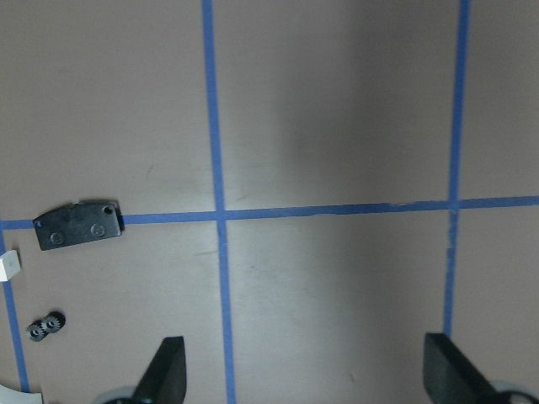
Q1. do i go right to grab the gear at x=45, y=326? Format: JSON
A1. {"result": false}

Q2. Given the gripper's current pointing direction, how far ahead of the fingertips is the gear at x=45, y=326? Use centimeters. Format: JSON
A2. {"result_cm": 23.5}

